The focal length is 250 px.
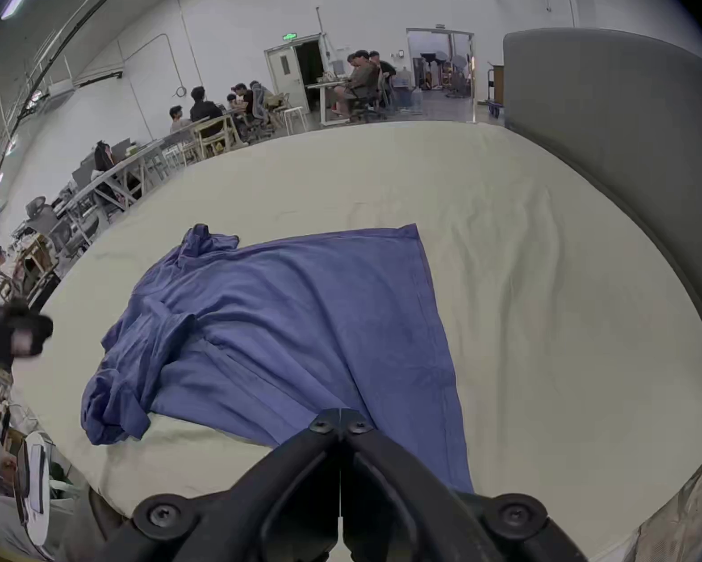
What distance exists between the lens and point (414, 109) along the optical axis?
14.380 ft

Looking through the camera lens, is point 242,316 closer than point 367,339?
No

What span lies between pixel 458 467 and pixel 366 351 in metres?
0.139

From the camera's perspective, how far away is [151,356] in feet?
0.804

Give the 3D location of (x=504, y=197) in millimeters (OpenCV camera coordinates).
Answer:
(316, -176, 449)

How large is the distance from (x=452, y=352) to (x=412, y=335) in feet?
0.145

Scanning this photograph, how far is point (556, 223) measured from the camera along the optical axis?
0.373m

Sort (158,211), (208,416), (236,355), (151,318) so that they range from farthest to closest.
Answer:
(158,211), (151,318), (236,355), (208,416)

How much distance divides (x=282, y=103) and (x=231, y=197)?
5.733 metres

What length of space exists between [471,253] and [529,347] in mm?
158

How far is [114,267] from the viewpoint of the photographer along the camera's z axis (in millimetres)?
499

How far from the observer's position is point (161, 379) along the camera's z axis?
9.18 inches

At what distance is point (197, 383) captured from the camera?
23.1 centimetres

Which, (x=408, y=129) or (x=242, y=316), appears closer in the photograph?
(x=242, y=316)

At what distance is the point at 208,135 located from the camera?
3151mm

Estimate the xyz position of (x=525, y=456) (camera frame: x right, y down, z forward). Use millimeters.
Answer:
(154, 146, 149)

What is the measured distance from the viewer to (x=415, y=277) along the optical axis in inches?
12.12

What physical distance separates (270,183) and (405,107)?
214.45 inches

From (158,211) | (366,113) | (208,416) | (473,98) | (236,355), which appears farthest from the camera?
(473,98)

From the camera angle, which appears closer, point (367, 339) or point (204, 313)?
point (367, 339)

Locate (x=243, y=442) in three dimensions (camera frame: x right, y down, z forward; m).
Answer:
(-0.101, 0.150, 0.192)

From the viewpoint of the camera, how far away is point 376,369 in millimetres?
228

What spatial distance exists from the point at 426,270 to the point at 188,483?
0.366 m
